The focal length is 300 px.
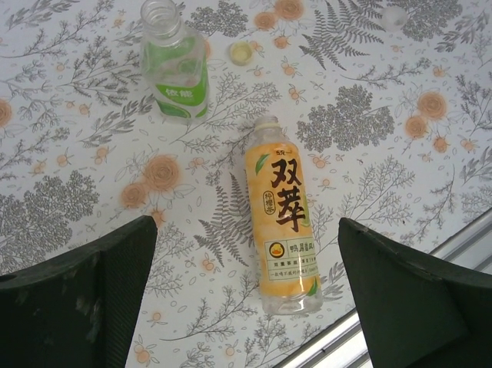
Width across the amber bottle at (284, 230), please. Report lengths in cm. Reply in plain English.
The true width of the amber bottle at (284, 230) is 5.9 centimetres.

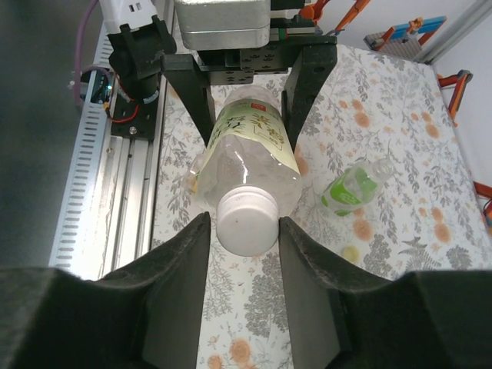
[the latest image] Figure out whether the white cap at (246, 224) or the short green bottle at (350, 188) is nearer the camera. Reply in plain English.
In the comparison between the short green bottle at (350, 188) and the white cap at (246, 224), the closer to the camera is the white cap.

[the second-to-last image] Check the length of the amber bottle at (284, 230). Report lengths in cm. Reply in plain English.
A ruler laid along the amber bottle at (284, 230) would read about 20.8 centimetres.

